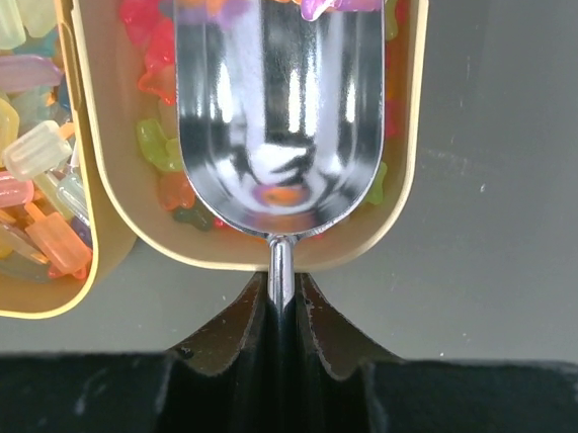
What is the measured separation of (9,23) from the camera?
13.9 centimetres

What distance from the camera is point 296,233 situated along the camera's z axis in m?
0.118

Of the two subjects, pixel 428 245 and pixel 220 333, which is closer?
pixel 220 333

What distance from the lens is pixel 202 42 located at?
10.9 cm

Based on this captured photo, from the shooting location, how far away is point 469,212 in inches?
6.43

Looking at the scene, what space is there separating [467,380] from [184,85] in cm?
10.4

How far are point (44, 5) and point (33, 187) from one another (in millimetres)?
73

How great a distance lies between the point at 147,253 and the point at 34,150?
0.064m

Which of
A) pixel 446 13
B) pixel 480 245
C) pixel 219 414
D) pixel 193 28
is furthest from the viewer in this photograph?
pixel 480 245

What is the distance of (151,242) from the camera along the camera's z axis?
13.3 centimetres

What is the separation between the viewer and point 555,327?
6.95 inches

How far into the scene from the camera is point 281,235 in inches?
4.64

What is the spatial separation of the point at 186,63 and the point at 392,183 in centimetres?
7.1

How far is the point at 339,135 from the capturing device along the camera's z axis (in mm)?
113

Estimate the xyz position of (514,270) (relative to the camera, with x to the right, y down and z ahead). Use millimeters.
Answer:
(98, 24, 170)

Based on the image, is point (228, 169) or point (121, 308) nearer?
point (228, 169)

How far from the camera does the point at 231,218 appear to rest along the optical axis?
119 mm

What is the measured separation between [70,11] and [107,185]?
5.2 centimetres

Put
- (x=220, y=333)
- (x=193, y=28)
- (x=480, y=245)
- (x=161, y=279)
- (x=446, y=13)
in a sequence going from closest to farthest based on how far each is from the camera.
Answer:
(x=220, y=333), (x=193, y=28), (x=446, y=13), (x=480, y=245), (x=161, y=279)

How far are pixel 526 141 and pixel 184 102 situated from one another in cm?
12.7

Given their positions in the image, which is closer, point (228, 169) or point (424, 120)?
point (228, 169)

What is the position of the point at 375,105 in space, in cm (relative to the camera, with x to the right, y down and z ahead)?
(2.4, -3.1, 11.0)

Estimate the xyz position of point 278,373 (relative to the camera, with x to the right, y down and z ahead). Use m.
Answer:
(-0.003, 0.040, 0.100)
